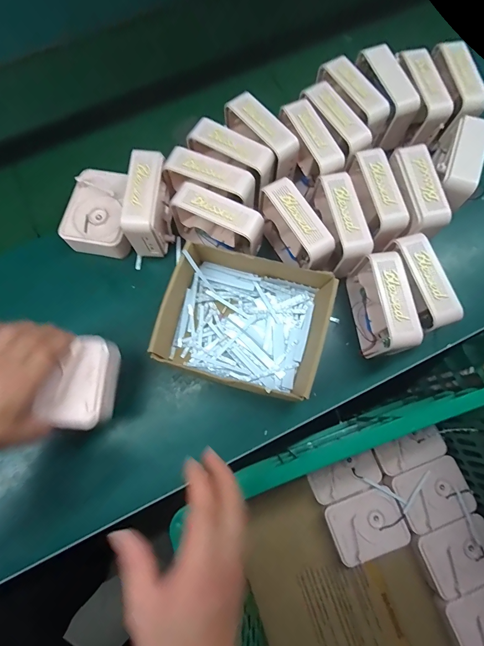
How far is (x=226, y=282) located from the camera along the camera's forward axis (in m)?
0.51

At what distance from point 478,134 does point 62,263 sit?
25.57 inches

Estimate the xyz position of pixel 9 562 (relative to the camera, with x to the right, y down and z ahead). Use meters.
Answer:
(-0.303, 0.312, 0.435)

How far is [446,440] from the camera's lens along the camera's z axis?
1.996 feet

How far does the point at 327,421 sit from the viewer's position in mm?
669

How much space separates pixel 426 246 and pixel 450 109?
0.737 ft

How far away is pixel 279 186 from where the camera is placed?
1.482 ft

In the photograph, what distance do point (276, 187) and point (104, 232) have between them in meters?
0.26

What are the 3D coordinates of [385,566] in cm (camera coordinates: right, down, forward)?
(25.3, 43.1, 59.1)

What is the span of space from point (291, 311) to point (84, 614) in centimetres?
55.9

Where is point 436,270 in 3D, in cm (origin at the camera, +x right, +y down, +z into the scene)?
(24.6, -6.7, 42.2)

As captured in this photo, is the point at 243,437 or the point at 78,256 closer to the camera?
the point at 243,437

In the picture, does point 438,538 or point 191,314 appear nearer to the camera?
point 191,314

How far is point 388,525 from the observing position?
22.55 inches

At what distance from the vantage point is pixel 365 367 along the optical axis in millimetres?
490

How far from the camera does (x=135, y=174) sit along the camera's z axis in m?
0.45

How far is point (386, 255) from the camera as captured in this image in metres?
0.43

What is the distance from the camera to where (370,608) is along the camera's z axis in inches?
22.34

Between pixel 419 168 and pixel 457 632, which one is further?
pixel 457 632

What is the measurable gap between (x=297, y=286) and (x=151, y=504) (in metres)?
0.37

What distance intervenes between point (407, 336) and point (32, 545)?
21.75 inches
